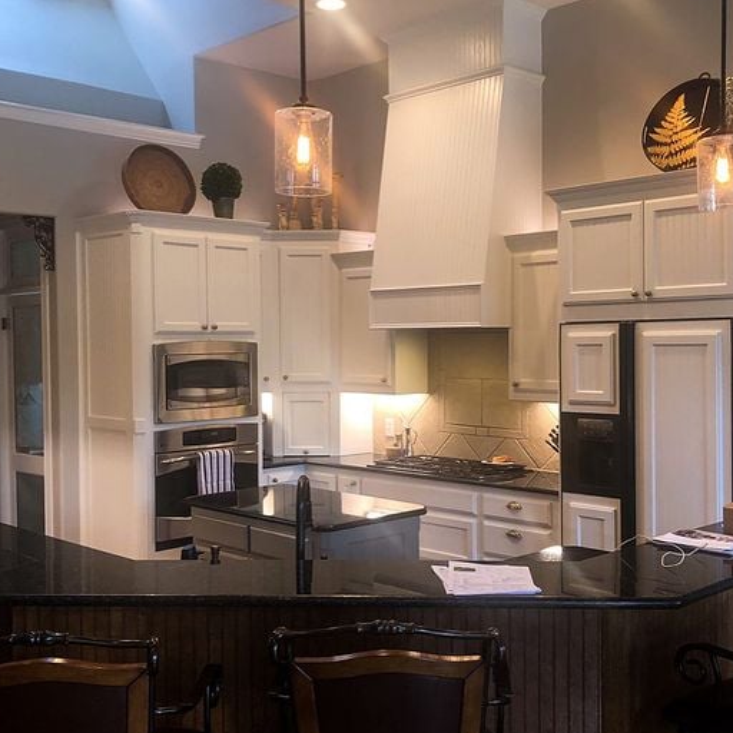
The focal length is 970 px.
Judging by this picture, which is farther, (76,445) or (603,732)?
(76,445)

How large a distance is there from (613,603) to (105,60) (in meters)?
4.86

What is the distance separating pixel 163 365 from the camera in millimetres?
5179

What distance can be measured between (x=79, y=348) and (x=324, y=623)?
346 centimetres

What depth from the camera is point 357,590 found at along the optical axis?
2.43 m

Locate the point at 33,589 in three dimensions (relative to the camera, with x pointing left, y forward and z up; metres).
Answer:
(0.83, 2.42, -0.56)

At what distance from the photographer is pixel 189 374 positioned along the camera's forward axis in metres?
5.31

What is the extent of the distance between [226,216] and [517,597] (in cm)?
381

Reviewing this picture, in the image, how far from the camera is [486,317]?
199 inches

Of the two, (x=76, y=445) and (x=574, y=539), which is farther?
(x=76, y=445)

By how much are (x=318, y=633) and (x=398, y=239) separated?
3689 millimetres

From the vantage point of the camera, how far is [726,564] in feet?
8.76

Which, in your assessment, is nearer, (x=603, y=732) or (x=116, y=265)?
(x=603, y=732)

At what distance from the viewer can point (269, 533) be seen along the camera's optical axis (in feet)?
13.3

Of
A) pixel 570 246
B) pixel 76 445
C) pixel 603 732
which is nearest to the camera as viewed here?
pixel 603 732

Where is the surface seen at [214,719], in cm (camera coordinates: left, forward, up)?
(39, 246, -89)

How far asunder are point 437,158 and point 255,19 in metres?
1.35

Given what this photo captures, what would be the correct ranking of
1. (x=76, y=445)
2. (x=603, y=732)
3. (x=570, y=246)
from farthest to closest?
(x=76, y=445)
(x=570, y=246)
(x=603, y=732)

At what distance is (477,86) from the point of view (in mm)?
5181

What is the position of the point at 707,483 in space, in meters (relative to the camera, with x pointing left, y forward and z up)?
(-1.41, 4.07, -0.48)

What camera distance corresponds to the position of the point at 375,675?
75.9 inches

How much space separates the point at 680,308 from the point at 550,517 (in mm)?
1234

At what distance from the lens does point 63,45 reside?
565 centimetres
